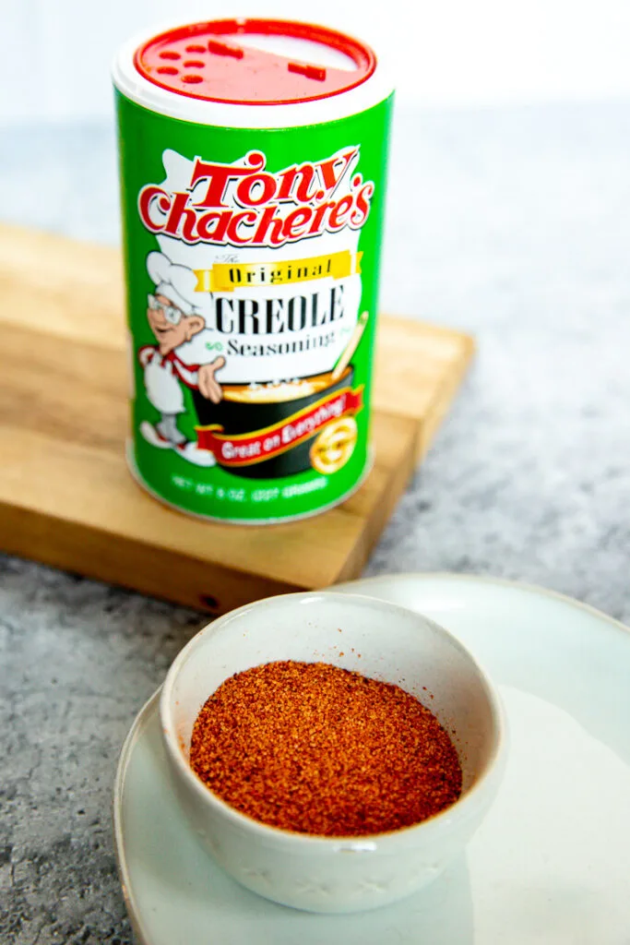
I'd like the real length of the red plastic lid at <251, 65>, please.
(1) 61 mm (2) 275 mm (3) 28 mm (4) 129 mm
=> (1)
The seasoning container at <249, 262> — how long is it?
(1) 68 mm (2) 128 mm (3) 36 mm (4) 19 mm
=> (2)
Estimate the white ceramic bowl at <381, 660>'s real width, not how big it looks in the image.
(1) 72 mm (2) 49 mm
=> (1)
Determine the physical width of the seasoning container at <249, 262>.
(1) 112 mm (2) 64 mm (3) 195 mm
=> (2)
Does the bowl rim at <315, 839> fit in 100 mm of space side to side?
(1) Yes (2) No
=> (1)
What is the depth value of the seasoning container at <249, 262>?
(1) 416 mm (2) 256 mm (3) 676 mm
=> (1)
